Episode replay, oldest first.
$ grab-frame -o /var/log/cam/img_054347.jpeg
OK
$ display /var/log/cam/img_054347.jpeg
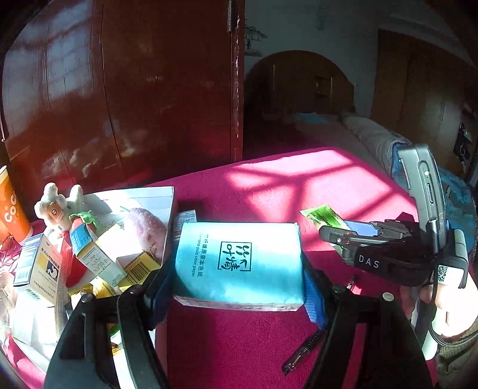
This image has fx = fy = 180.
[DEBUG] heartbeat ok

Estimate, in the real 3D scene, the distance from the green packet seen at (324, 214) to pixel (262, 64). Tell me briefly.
About 1768 mm apart.
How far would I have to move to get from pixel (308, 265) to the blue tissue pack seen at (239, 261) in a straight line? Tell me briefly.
39 mm
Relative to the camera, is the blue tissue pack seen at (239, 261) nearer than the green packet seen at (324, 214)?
Yes
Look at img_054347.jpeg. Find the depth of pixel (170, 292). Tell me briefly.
Depth: 84 mm.
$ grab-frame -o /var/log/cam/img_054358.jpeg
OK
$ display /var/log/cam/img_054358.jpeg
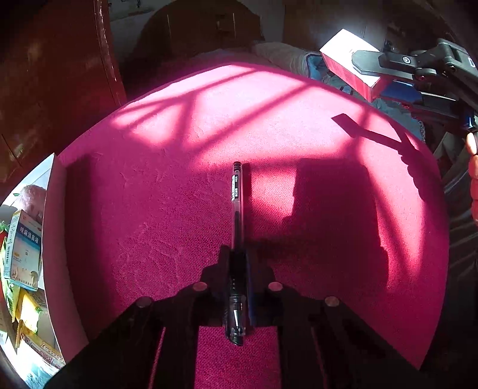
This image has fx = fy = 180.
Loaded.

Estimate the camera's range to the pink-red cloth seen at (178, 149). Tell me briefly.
Around 196 mm.
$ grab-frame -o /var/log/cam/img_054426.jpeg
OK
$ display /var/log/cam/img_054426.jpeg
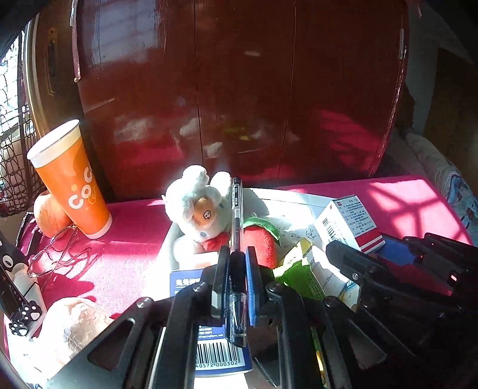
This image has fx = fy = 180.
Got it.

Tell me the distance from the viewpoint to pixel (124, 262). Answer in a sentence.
It's roughly 204 mm from the lens.
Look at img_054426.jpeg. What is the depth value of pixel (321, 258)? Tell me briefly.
Close to 193 mm.
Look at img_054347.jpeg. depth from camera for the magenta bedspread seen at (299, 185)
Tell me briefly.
Around 345 mm.
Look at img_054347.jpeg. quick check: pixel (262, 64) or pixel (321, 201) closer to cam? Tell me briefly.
Should be pixel (321, 201).
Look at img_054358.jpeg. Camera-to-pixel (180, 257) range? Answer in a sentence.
The camera is 128 mm from pixel (180, 257).
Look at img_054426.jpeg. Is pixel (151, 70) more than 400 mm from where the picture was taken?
No
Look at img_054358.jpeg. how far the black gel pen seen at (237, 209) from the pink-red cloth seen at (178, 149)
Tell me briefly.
About 107 mm, straight-line.
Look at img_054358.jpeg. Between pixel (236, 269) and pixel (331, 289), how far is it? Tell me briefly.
73 mm
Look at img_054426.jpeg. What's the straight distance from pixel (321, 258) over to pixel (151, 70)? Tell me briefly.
About 305 mm apart.
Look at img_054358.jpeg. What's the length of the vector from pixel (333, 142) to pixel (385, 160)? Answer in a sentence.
The distance is about 87 mm.
